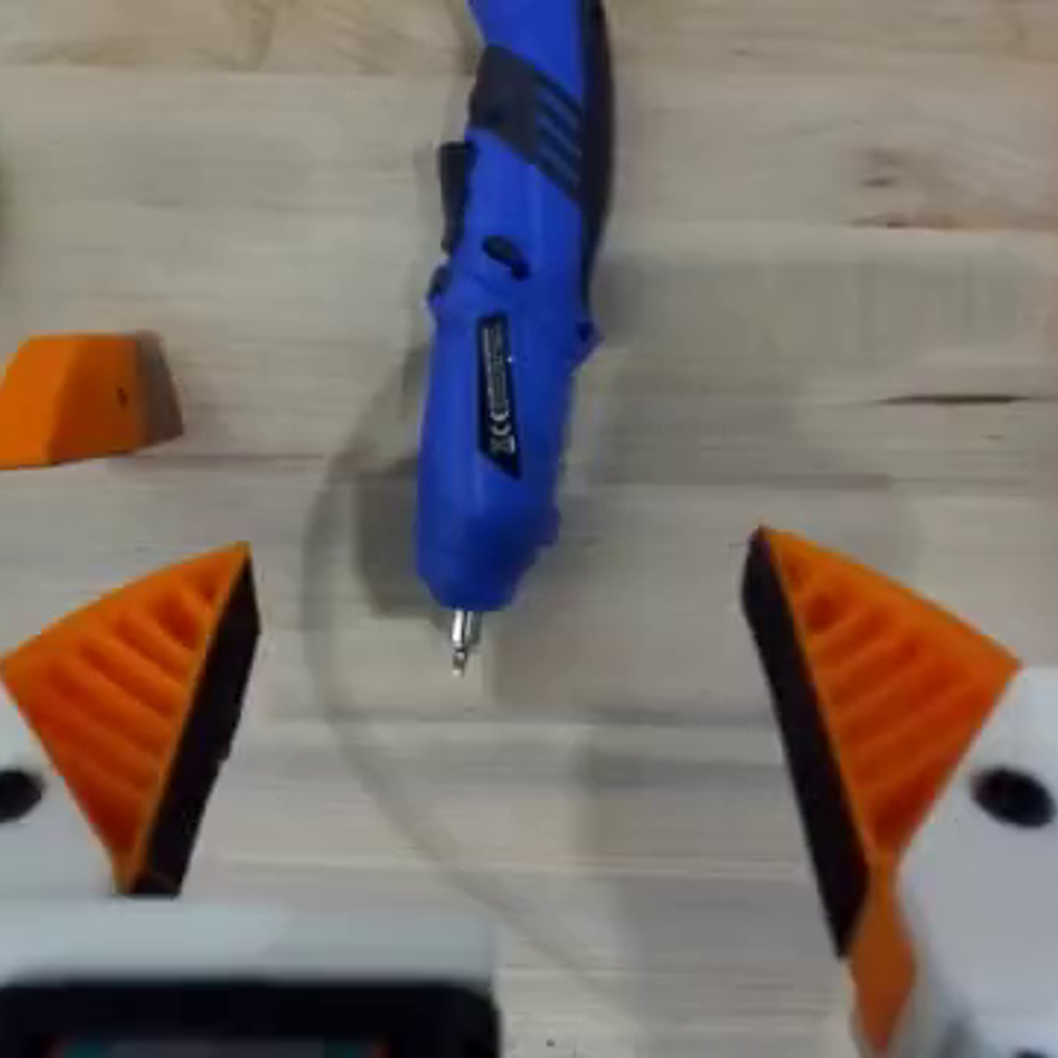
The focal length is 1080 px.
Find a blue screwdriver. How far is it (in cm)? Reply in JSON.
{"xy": [527, 171], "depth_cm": 33.3}
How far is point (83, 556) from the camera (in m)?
0.386
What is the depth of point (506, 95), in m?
0.333
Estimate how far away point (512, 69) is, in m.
0.333
